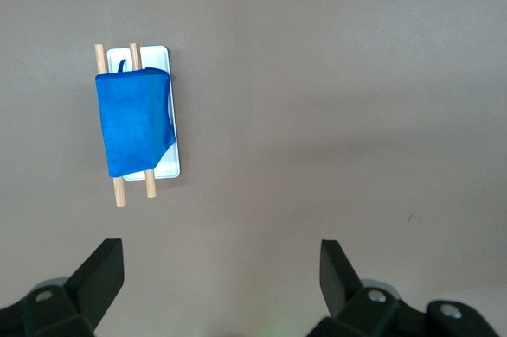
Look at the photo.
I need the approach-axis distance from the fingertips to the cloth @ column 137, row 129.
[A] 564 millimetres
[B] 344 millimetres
[B] 344 millimetres
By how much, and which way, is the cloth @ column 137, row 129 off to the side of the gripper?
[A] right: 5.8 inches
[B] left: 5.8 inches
[B] left: 5.8 inches
